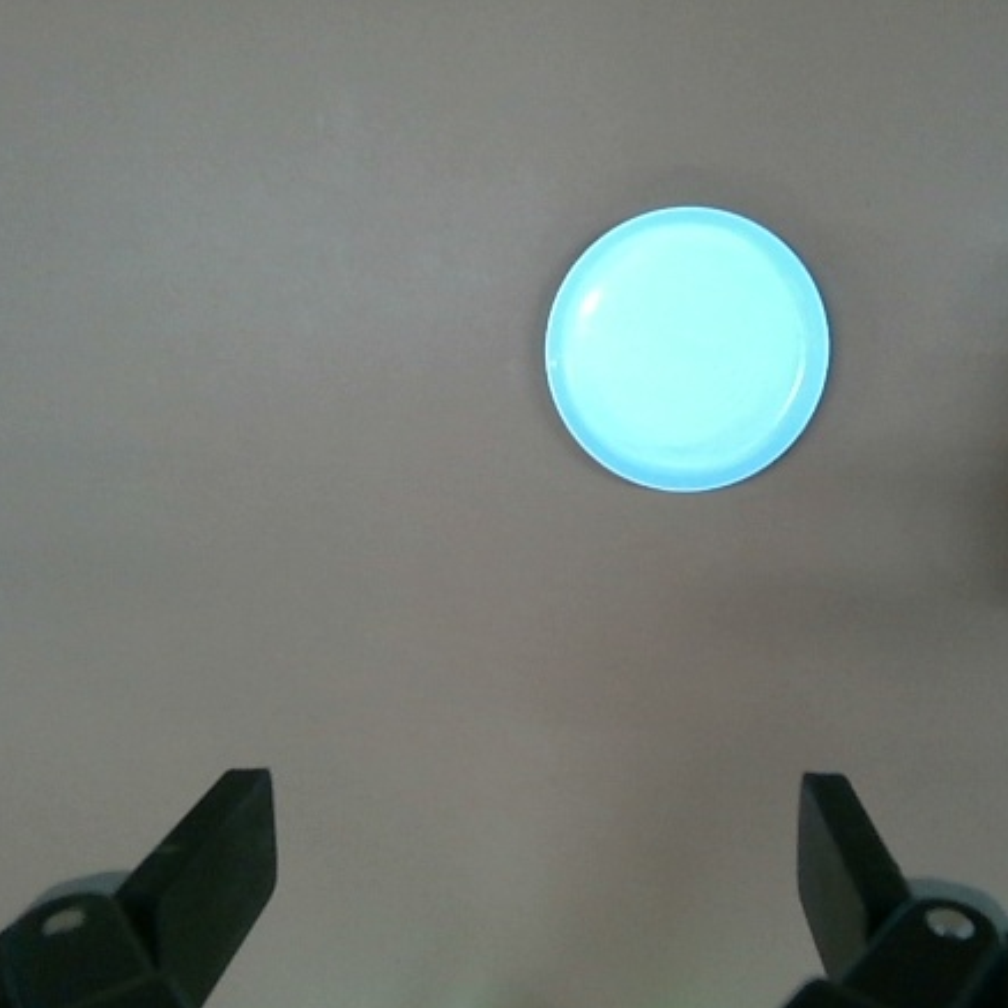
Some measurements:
For the blue plate @ (689, 327), the width is eighteen centimetres.
The range from the camera to the blue plate @ (689, 327) is sixty centimetres.
